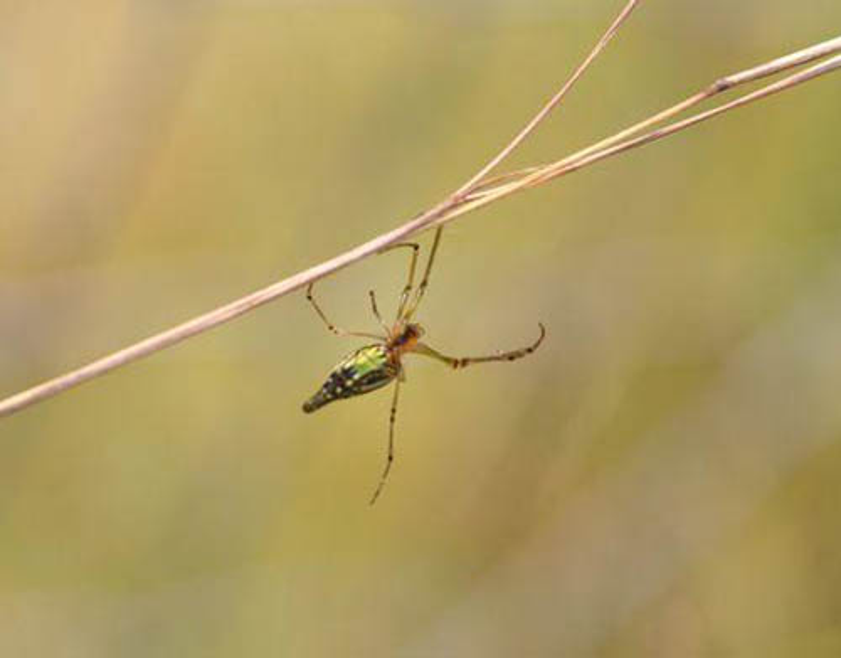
I want to know how far the green spider near x=391, y=352 is from the camera. I need it in inches. Answer: 5.5 in
Quick check: width of the green spider near x=391, y=352 in inches? Answer: 0.5 in
